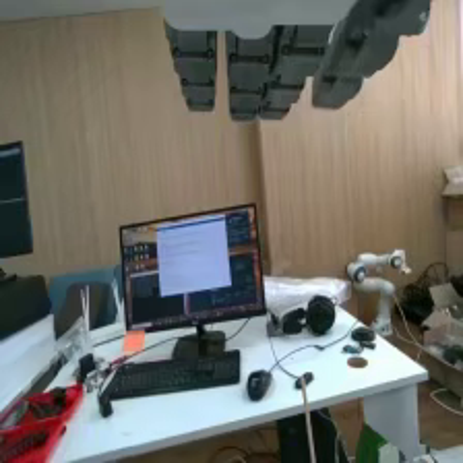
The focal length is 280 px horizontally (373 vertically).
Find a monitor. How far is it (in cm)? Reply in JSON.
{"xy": [193, 265], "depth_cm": 108.7}
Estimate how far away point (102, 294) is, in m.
2.077
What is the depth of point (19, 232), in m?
1.180
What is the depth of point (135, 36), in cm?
266.1
